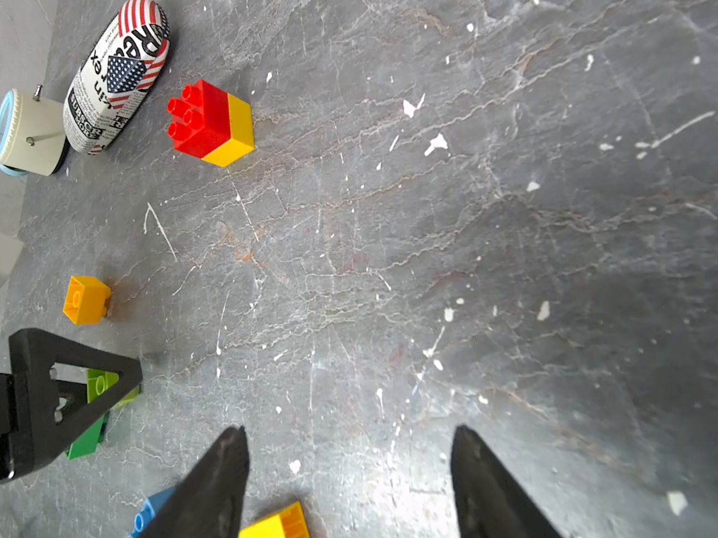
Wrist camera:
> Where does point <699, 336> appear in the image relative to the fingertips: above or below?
Point <699, 336> appears above the fingertips in the image.
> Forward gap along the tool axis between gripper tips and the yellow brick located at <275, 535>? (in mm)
Around 35 mm forward.
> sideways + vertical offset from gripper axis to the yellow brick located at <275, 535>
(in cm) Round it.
It's 4 cm left and 11 cm down in the gripper's frame.
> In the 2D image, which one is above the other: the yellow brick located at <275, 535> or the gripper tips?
In the 2D image, the gripper tips are above the yellow brick located at <275, 535>.
